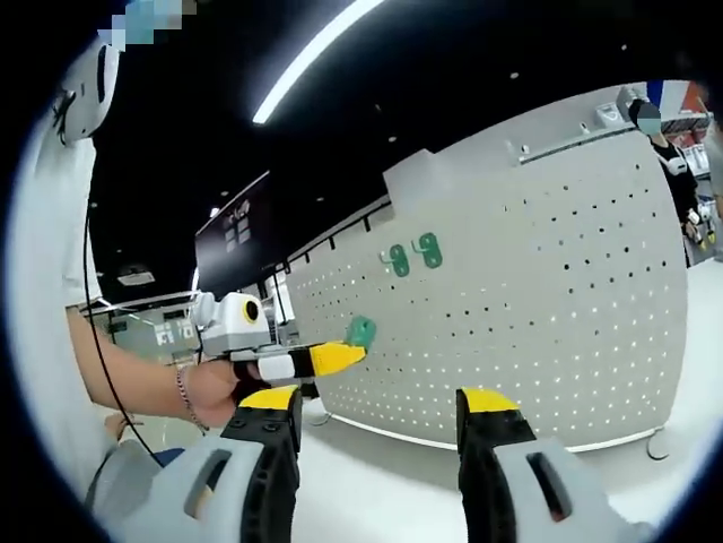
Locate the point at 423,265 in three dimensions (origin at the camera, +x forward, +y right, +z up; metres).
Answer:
(0.307, 0.063, 0.016)

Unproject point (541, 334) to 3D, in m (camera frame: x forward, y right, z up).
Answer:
(0.213, 0.185, -0.063)

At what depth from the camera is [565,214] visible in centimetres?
18.2

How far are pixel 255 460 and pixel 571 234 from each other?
287 mm

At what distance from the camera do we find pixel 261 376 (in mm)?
185

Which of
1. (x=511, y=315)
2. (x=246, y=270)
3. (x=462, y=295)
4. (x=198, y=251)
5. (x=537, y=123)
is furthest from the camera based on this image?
(x=537, y=123)

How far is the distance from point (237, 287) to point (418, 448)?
0.792 metres

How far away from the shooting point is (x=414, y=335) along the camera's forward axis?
0.332m

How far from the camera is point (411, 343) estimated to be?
0.336 metres

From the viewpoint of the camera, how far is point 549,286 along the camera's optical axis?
20.4cm

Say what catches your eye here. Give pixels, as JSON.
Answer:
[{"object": "white table", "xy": [385, 487]}]

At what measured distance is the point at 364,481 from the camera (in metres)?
0.273

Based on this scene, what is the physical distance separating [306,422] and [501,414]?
1.949 ft

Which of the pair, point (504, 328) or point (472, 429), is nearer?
point (472, 429)

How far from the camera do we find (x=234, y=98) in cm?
145.3

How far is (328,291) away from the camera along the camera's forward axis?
0.451 meters

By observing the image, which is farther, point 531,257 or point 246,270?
point 246,270

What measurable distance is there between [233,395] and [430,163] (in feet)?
9.884
